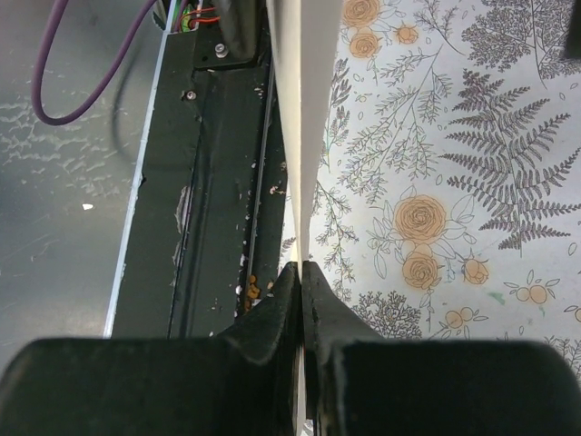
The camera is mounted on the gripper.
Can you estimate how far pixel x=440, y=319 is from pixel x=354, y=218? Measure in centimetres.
That's roughly 10.2 centimeters.
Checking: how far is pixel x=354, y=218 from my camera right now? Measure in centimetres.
Pixel x=354, y=218 sits about 32.4 centimeters away.
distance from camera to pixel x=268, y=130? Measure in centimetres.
It's 37.5 centimeters away.
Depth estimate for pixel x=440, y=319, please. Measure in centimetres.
Somewhere near 28.5 centimeters.
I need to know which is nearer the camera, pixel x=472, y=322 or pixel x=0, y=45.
Pixel x=472, y=322 is nearer the lens.
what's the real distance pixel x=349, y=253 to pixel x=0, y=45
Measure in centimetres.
About 53.0 centimeters.
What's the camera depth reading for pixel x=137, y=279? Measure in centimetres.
It's roughly 36.5 centimeters from the lens.
